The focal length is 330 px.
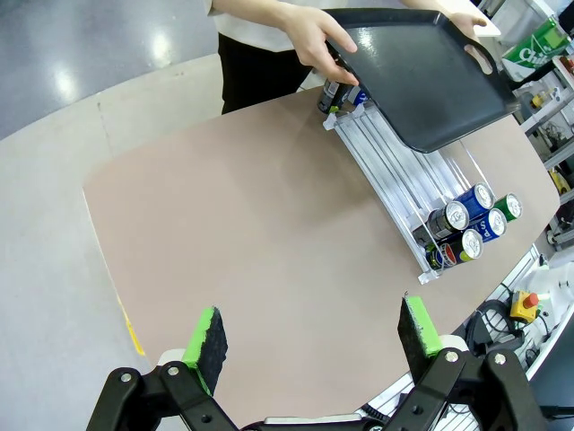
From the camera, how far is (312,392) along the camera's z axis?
480mm

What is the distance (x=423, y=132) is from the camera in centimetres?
43.4

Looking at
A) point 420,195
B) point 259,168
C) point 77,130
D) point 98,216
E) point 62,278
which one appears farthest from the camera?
point 77,130

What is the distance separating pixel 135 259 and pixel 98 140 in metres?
1.263

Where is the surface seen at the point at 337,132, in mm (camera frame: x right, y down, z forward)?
(105, -179, 648)

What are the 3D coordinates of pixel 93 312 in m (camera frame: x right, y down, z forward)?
(-0.823, 0.398, 1.177)

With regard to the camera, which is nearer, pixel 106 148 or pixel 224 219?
pixel 224 219

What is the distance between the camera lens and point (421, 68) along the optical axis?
0.495 meters

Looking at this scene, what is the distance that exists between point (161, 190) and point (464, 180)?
66.2 centimetres

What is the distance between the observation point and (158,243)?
507 millimetres

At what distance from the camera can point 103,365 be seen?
111.7cm

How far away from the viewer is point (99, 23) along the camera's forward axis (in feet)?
5.530

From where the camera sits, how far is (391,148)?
66.2 centimetres

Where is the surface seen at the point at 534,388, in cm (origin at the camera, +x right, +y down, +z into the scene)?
(70.2, 47.8, 63.3)

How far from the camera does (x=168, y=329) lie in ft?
1.531

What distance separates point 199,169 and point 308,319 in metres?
0.322

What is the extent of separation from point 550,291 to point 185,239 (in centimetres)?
98.1

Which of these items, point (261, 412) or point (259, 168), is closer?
point (261, 412)

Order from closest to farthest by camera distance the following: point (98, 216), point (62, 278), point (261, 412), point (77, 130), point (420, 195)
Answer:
point (261, 412)
point (98, 216)
point (420, 195)
point (62, 278)
point (77, 130)

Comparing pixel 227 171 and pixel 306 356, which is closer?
pixel 306 356

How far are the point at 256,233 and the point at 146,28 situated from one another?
6.412 feet

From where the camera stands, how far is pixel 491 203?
504 millimetres

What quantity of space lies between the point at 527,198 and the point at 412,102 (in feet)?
1.921
